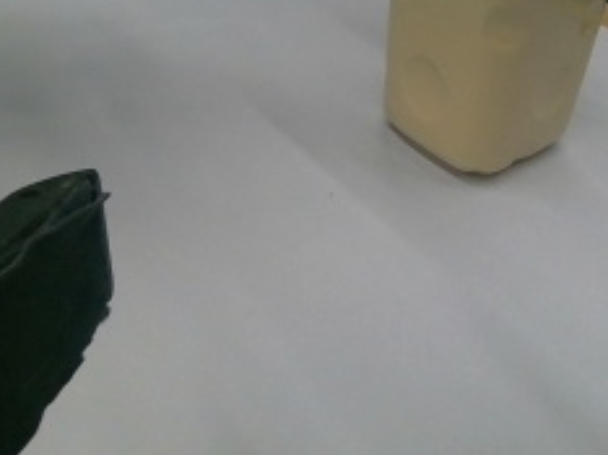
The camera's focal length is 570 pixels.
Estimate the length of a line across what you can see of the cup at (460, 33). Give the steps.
Actual size ≈ 9.6 cm
Opposite edges: (392, 18), (587, 62)
Size in pixels = √((587 − 392)² + (62 − 18)²) = 200 px
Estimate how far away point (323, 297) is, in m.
0.23
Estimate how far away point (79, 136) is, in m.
0.31
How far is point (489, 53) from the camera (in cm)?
24.0
